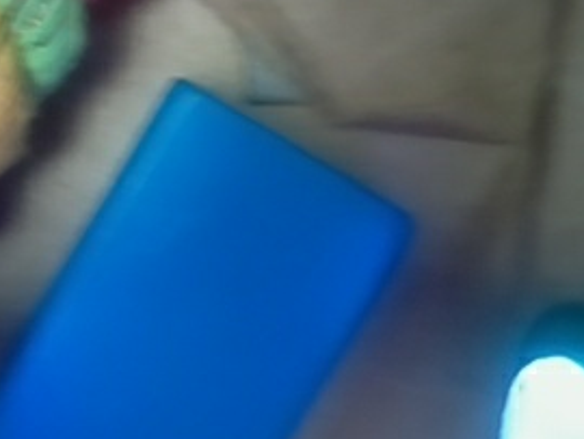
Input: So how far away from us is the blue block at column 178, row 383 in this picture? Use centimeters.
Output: 7.8 centimeters
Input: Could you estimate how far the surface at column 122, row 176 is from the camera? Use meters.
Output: 0.075 meters
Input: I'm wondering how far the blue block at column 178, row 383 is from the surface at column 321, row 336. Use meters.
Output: 0.016 meters
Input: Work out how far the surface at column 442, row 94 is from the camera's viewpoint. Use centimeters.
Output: 8.8 centimeters
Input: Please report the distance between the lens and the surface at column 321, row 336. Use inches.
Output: 3.1 inches
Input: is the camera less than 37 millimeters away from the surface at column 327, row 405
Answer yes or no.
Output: No
